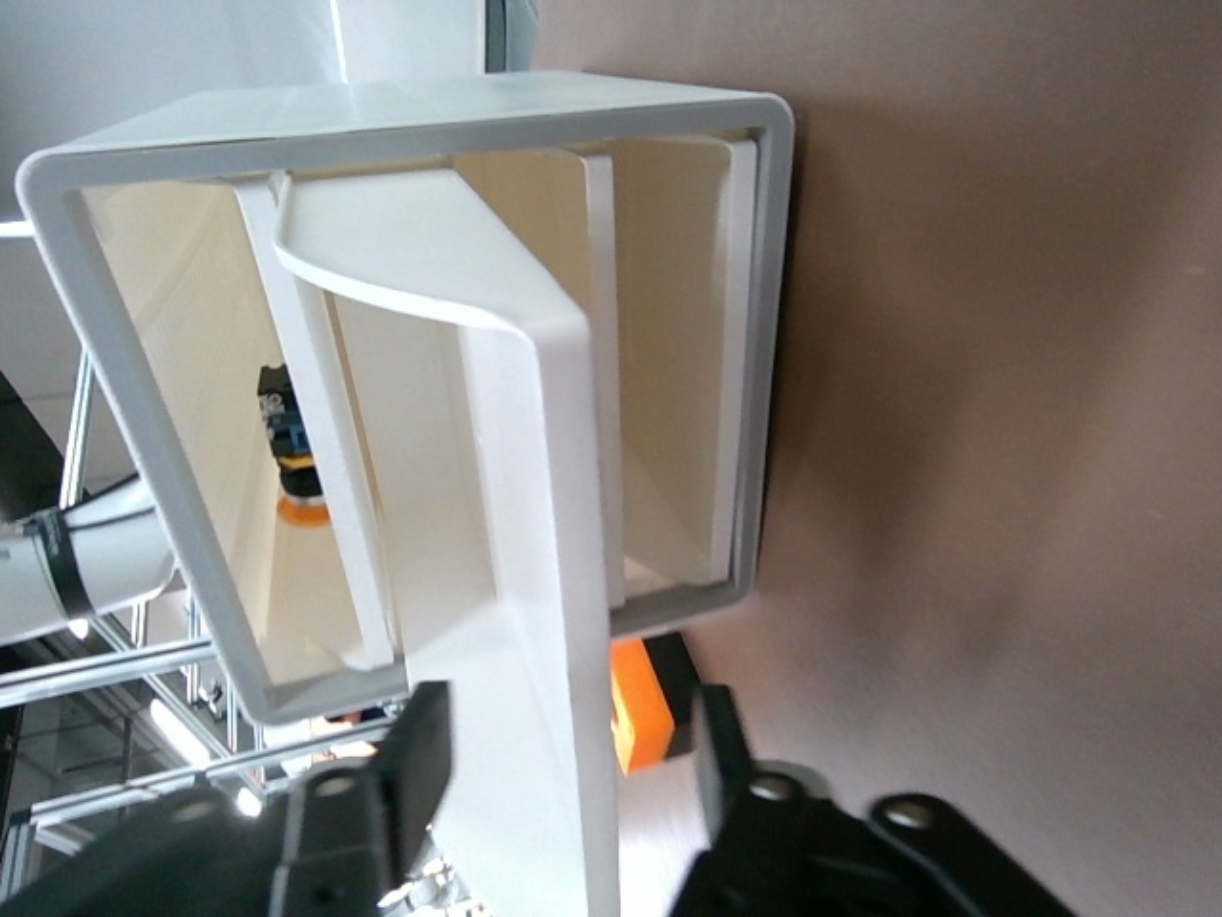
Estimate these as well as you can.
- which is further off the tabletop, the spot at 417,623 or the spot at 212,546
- the spot at 212,546
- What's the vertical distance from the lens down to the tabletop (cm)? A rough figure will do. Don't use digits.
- nineteen centimetres
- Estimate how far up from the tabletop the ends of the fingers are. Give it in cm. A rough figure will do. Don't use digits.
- seventeen centimetres
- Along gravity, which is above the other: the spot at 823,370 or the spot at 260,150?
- the spot at 260,150
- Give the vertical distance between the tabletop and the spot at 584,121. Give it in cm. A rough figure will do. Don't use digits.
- ten centimetres
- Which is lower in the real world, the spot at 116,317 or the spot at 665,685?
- the spot at 665,685
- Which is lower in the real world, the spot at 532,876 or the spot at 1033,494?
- the spot at 1033,494
